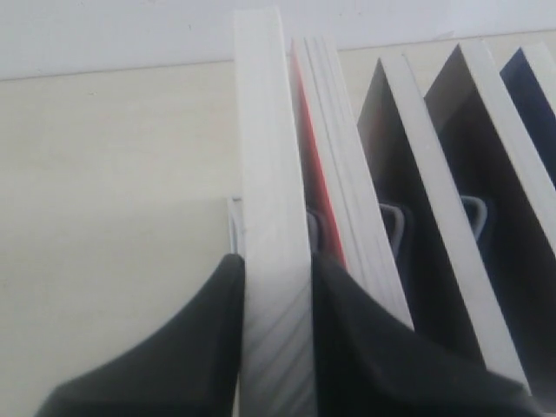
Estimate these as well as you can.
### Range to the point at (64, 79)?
I'd estimate 418 mm.

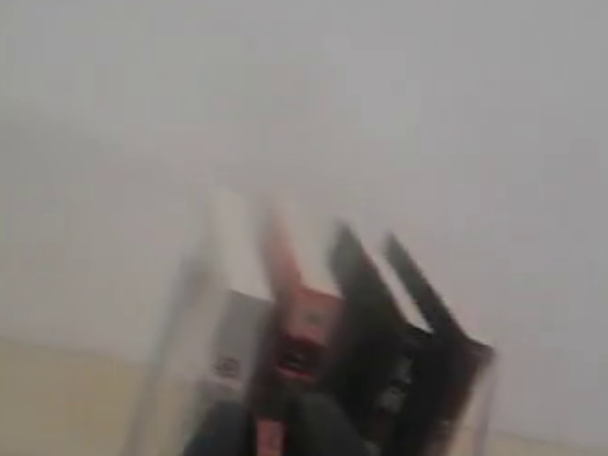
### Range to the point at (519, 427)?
I'd estimate 831 mm.

